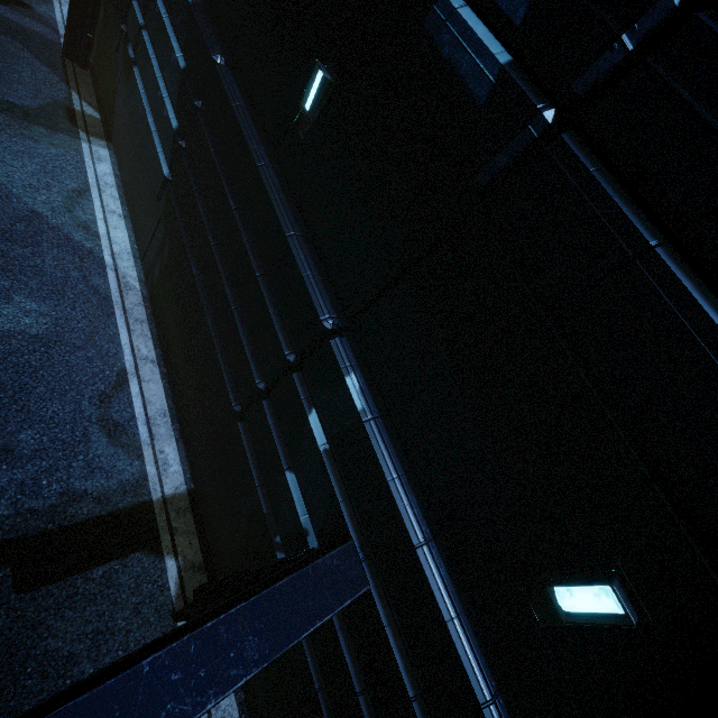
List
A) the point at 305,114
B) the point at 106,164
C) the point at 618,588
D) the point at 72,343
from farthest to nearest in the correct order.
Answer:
the point at 106,164
the point at 72,343
the point at 305,114
the point at 618,588

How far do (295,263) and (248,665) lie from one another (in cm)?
462

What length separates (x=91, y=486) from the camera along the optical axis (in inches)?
280

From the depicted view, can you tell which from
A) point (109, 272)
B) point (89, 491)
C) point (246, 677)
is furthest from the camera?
point (109, 272)

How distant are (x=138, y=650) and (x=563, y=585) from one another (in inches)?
151

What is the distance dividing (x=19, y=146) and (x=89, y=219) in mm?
2551

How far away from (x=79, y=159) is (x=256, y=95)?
823 cm

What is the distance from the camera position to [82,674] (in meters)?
5.82

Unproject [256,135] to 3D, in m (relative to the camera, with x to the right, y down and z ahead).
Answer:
(-1.76, -3.85, 6.17)

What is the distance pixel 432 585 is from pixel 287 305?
403 cm

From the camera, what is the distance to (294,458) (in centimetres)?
538

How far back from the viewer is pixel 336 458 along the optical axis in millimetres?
4977

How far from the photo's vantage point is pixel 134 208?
34.9 ft

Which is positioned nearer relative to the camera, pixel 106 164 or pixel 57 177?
pixel 57 177

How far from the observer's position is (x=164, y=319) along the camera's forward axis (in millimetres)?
9250

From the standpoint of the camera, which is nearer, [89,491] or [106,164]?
[89,491]

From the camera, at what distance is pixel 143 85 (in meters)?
9.50

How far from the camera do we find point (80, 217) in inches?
389

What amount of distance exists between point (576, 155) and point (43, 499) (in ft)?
30.7

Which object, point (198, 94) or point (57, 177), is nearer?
point (198, 94)

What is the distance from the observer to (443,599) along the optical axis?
12.4 ft

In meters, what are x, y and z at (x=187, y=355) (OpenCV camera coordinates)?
(-3.97, -0.09, 8.34)

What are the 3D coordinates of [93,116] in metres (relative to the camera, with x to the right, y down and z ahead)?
(-8.93, -8.17, 12.08)
